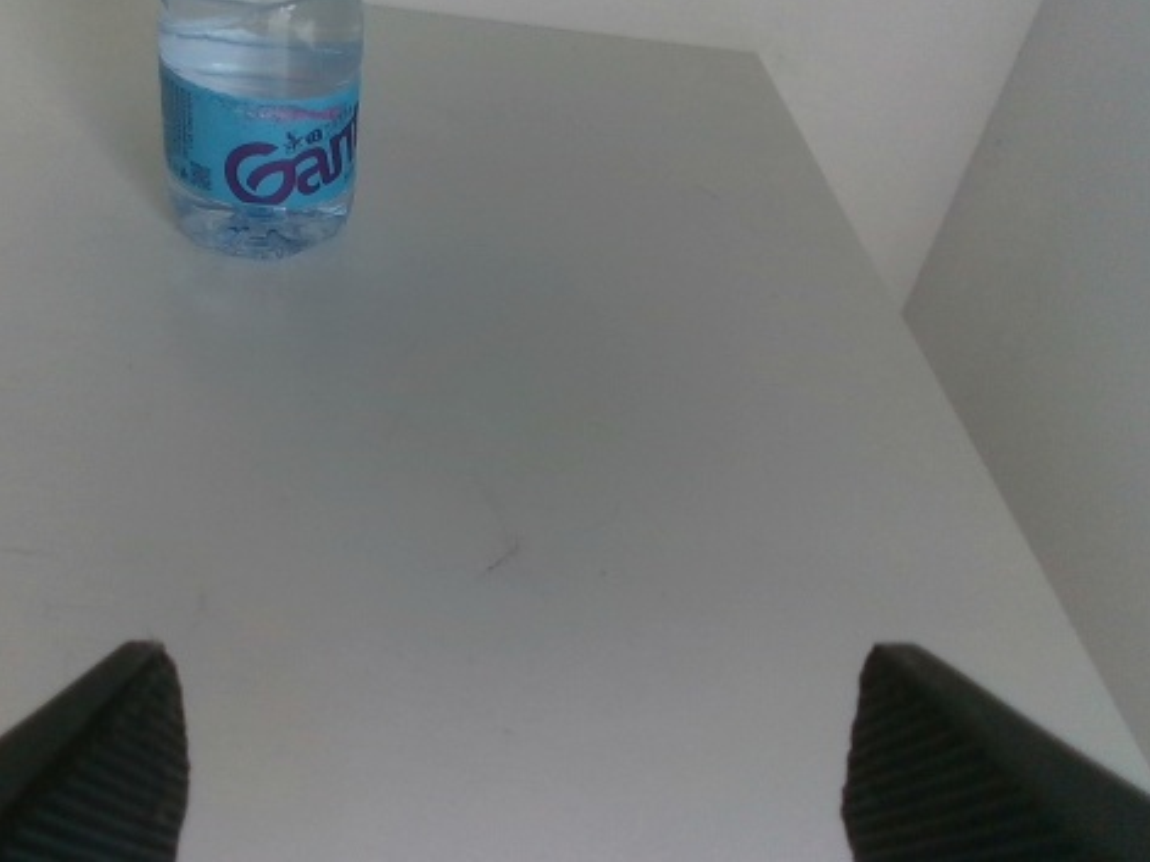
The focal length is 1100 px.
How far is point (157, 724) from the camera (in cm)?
10.9
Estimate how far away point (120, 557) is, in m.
0.278
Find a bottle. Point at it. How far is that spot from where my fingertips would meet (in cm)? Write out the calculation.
Where the fingertips would meet: pixel (518, 726), depth ≈ 11.9 cm
Bottle: pixel (257, 40), depth ≈ 34.2 cm
Forward = object depth - fingertip depth = 34.2 - 11.9 = 22.3 cm
Right of the fingertips ≈ -6.7 cm
Down from the fingertips ≈ -15.2 cm
Total distance = √(forward² + right² + down²) = √(22.3² + (-6.7)² + (-15.2)²) = 27.8 cm
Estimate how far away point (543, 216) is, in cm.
44.8
